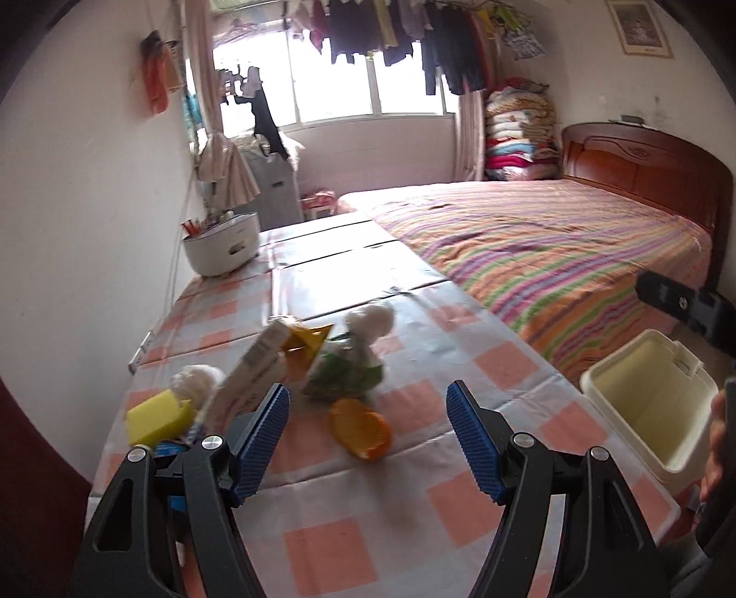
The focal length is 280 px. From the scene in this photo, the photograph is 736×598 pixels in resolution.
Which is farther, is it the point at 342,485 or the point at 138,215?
the point at 138,215

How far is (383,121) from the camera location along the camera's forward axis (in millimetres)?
2308

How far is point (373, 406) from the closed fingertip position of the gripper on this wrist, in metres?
0.142

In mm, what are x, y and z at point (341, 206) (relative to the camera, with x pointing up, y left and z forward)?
(566, 140, 1427)

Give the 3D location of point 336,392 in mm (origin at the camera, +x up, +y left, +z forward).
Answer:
(-75, 29, 258)

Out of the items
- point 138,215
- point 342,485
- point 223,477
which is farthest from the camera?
point 138,215

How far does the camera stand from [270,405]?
0.318 feet

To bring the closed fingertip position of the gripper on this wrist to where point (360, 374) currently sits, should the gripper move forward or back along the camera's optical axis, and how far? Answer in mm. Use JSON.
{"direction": "forward", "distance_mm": 127}

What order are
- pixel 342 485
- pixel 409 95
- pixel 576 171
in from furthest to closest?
1. pixel 409 95
2. pixel 576 171
3. pixel 342 485

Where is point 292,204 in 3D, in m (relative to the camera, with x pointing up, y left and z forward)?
(0.838, 0.579, 2.015)

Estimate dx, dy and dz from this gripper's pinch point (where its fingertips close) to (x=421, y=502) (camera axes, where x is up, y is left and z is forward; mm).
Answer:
(-105, -40, 41)

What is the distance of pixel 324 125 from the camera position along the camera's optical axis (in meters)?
2.193

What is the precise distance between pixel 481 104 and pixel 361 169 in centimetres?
146.1

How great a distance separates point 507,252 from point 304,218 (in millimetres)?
2081

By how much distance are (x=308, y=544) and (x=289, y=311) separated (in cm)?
35.0

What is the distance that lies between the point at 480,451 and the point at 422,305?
0.333m

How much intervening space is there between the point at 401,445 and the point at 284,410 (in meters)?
0.145

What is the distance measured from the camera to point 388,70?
6.665 ft

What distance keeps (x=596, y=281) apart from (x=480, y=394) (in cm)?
36.2

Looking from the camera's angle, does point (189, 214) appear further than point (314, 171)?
No

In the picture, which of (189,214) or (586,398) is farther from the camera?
(189,214)

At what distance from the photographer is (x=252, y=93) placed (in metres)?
1.291

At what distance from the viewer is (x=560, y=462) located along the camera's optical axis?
64 millimetres

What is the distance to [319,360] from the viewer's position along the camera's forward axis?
264 millimetres

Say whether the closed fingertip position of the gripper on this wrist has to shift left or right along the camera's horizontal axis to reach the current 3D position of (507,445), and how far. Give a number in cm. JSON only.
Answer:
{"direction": "right", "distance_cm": 4.3}

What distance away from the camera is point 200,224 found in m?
0.630

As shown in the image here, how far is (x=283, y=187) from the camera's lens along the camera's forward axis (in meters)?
1.901
